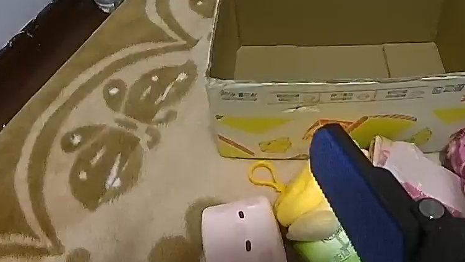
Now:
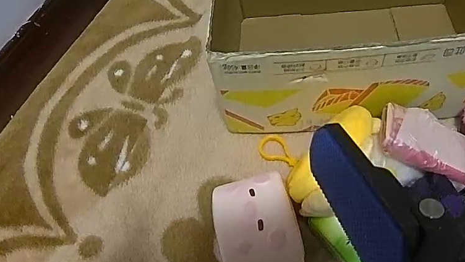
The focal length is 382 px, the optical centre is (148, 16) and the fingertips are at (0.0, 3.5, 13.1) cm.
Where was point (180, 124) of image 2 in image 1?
[173, 145]
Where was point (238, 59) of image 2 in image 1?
[236, 86]
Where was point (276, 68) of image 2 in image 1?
[272, 97]
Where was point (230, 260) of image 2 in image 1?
out of view
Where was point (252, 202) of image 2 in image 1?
[241, 224]
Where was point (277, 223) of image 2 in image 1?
[265, 245]
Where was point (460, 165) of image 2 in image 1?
[443, 197]
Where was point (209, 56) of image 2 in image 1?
[208, 81]
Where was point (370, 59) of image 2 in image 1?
[361, 93]
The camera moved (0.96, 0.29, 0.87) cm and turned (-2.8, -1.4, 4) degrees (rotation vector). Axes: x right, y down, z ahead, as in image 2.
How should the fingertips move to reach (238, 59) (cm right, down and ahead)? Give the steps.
In image 1: (236, 86)
Lens distortion: small
Without the rotation = (236, 86) rotated by (2.8, 1.4, -4) degrees = (249, 61)
Disparity in x = 249 - 238 = 11 px
Pixels from centre = 249 - 148 = 101 px
Depth = (focal length · move right - pixels from centre · move ahead) / disparity = (382 · 0.96 - 101 · 0.87) / 11 = (366.72 - 87.87) / 11 = 278.85 / 11 = 25.4 cm
Right of the camera = (x - centre x) · depth / focal length = (238 - 148) · 25.4 / 382 = 6.0 cm
Down from the camera = (y - centre y) · depth / focal length = (59 - 16) · 25.4 / 382 = 2.9 cm
Offset = (right, down, depth) - fingertips = (6.0, 2.9, 25.4) - (0.0, 3.5, 13.1) = (6.0, -0.6, 12.3) cm
If I closed now, would that point be between the fingertips? no
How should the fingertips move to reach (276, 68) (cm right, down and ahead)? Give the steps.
In image 1: (272, 97)
Lens distortion: small
Without the rotation = (272, 97) rotated by (2.8, 1.4, -4) degrees = (286, 69)
Disparity in x = 286 - 276 = 10 px
Pixels from centre = 286 - 148 = 138 px
Depth = (focal length · move right - pixels from centre · move ahead) / disparity = (382 · 0.96 - 138 · 0.87) / 10 = (366.72 - 120.06) / 10 = 246.66 / 10 = 24.7 cm
Right of the camera ≈ 8.7 cm
Down from the camera ≈ 3.5 cm
Offset = (right, down, depth) - fingertips = (8.7, 3.5, 24.7) - (0.0, 3.5, 13.1) = (8.7, 0.0, 11.6) cm
If I closed now, would that point be between the fingertips? no
